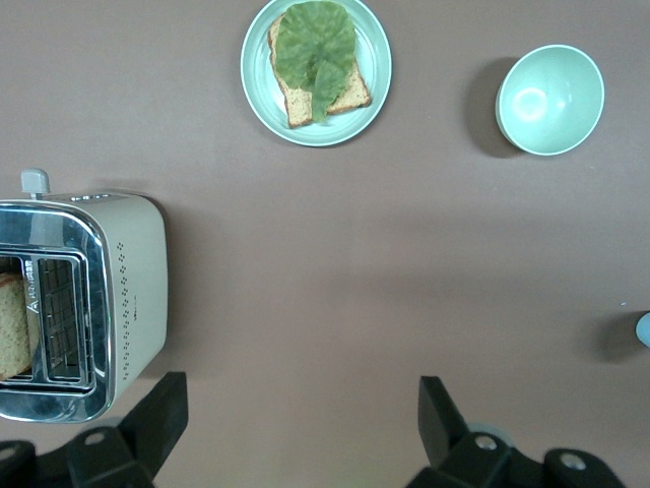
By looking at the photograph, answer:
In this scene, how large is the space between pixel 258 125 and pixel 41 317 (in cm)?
35.1

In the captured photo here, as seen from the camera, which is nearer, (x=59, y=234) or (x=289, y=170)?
(x=59, y=234)

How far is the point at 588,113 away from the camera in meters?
0.510

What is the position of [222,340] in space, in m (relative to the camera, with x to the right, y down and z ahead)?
(-0.165, 0.143, 0.615)

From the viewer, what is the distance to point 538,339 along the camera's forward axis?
61.9cm

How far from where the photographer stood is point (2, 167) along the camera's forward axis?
558mm

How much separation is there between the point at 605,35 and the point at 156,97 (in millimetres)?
622

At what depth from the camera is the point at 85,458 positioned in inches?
3.79

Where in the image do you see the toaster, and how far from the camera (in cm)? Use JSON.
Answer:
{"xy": [82, 304], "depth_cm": 41.5}

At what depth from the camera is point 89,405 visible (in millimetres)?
439

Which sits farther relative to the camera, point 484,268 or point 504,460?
point 484,268

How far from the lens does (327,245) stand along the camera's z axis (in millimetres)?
587

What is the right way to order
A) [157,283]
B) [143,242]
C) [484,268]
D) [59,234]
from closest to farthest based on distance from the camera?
[59,234] → [143,242] → [157,283] → [484,268]

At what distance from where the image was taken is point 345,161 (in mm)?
563

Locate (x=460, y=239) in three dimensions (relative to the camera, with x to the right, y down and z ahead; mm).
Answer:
(197, -13, 587)

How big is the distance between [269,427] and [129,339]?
0.967 ft

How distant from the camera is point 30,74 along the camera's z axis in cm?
53.5

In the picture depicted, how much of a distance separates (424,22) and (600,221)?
0.388m
